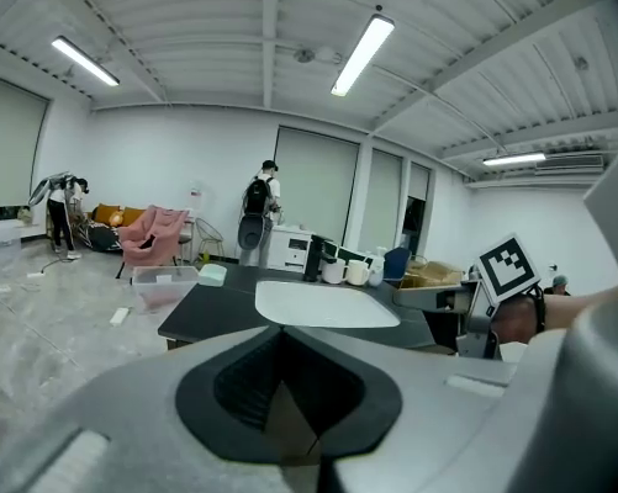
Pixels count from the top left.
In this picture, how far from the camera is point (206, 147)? Judging by eye, point (206, 147) is 2.62 meters from the camera.
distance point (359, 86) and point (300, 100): As the crow flies, point (359, 86) to point (300, 100) is 0.99 meters.
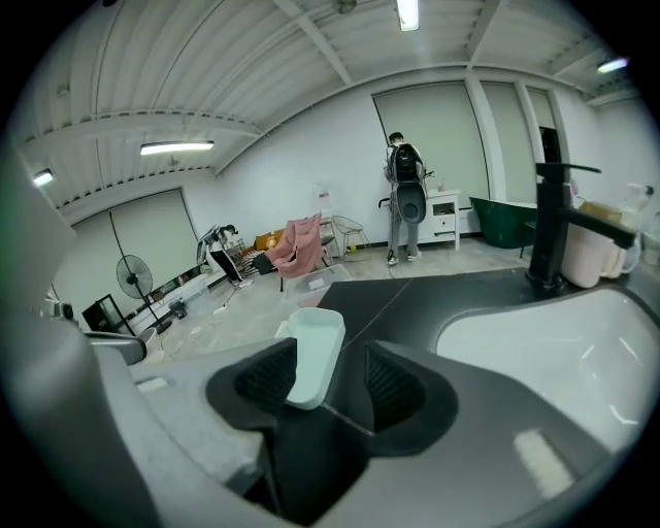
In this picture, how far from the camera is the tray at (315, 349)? Judging by eye, the tray at (315, 349) is 0.19 meters from the camera.
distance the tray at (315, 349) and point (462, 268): As the crow flies, the tray at (315, 349) to point (462, 268) is 1.87 meters.
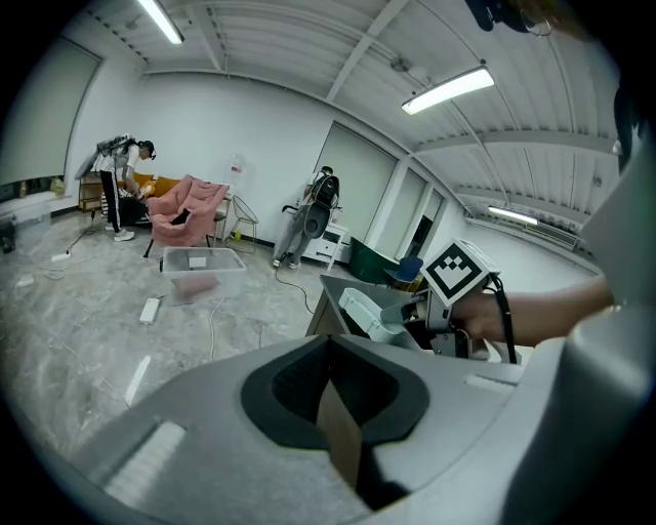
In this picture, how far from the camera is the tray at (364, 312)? Judging by eye, the tray at (364, 312) is 0.23 meters from the camera.
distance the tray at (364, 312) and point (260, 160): As the crow flies, the tray at (364, 312) to point (260, 160) is 2.81 meters.
